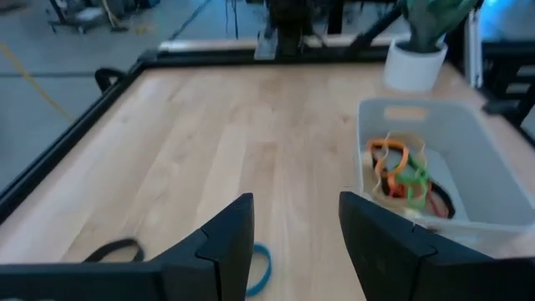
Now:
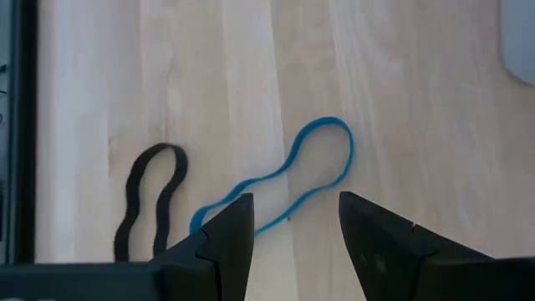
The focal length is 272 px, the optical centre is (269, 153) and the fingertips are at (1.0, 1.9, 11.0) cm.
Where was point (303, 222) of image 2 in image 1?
out of view
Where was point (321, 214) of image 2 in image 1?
out of view
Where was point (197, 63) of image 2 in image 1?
[181, 196]
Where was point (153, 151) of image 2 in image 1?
[117, 245]
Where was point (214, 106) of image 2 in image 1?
[182, 224]
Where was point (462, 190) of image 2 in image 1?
out of view
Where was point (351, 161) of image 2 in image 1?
[268, 277]
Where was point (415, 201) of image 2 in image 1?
out of view
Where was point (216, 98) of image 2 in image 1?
[185, 219]
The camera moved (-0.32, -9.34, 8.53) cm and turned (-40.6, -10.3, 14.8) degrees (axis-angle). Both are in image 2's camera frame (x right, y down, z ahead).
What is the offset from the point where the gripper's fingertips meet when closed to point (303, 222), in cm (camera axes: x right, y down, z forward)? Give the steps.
Same point in image 1: out of view, so can't triangulate
Depth by eye ≈ 20.1 cm
Right of the camera = (x − centre x) × depth ÷ focal length = (303 − 269) × 20.1 ÷ 272 = 2.5 cm
Down from the camera = (y − centre y) × depth ÷ focal length = (222 − 153) × 20.1 ÷ 272 = 5.1 cm
From the fingertips = (right, down, depth) − fingertips = (2.5, 5.1, 20.1) − (1.0, 1.9, 11.0) = (1.5, 3.2, 9.1) cm
Is that point where the fingertips would close? no
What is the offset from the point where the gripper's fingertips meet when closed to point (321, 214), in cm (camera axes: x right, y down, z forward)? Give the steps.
Same point in image 1: out of view, so can't triangulate
Depth by eye ≈ 19.7 cm
Right of the camera = (x − centre x) × depth ÷ focal length = (321 − 269) × 19.7 ÷ 272 = 3.8 cm
Down from the camera = (y − centre y) × depth ÷ focal length = (214 − 153) × 19.7 ÷ 272 = 4.4 cm
From the fingertips = (right, down, depth) − fingertips = (3.8, 4.4, 19.7) − (1.0, 1.9, 11.0) = (2.8, 2.5, 8.7) cm
Is that point where the fingertips would close? no
